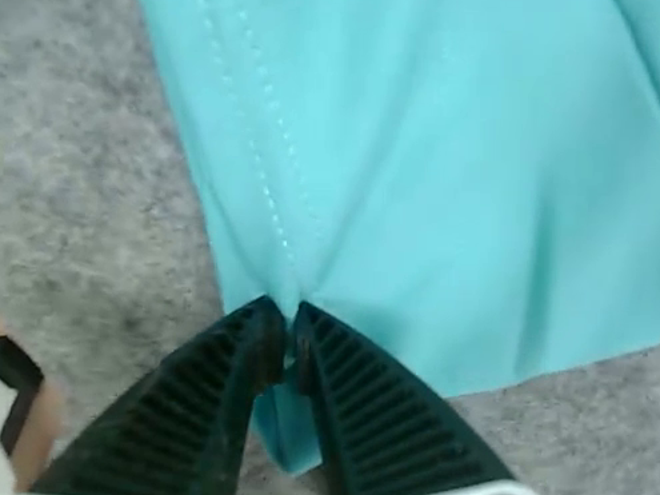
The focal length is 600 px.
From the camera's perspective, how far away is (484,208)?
0.12m

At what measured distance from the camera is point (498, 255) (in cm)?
12.7

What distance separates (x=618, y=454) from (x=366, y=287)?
87mm

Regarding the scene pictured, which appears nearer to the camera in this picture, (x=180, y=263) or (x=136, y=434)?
(x=136, y=434)

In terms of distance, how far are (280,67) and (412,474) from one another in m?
0.07

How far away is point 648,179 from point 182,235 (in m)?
0.10

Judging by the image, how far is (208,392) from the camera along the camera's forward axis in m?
0.10

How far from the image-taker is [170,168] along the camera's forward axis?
0.12 meters

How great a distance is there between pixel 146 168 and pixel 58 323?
0.131 feet

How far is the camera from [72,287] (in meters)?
0.12

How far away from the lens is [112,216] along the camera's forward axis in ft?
0.39

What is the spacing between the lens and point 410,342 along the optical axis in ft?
0.43

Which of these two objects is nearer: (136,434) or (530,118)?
(136,434)

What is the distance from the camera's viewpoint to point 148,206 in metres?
0.12

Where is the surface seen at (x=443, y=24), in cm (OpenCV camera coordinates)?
(2.0, -4.0, 10.9)

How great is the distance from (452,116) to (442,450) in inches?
2.41

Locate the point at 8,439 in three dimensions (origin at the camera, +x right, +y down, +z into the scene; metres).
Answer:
(-0.070, 0.042, 0.133)

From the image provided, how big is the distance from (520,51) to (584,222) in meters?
0.04

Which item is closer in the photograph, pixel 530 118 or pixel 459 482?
pixel 459 482

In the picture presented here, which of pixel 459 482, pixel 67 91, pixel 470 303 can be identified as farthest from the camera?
pixel 470 303

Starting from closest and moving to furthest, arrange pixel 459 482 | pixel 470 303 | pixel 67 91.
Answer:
1. pixel 459 482
2. pixel 67 91
3. pixel 470 303

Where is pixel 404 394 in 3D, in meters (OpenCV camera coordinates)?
(0.012, 0.024, 0.099)

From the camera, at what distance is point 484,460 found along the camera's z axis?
0.284 ft
